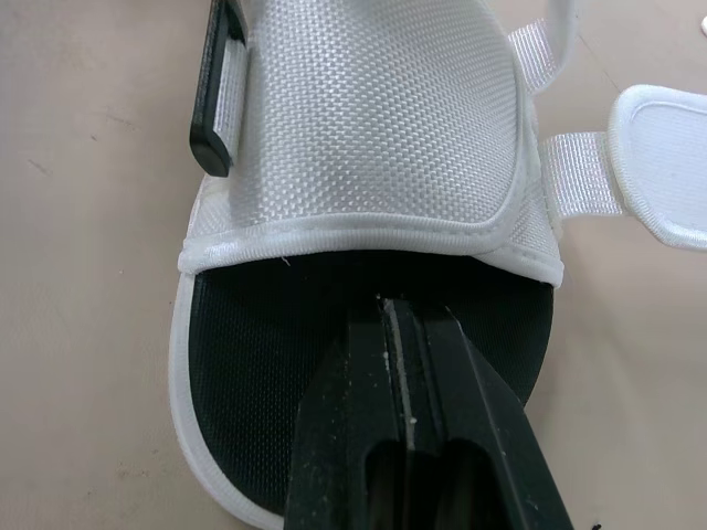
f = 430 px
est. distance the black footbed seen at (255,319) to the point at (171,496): 41 mm.
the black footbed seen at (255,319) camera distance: 87 mm.
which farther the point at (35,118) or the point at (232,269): The point at (35,118).
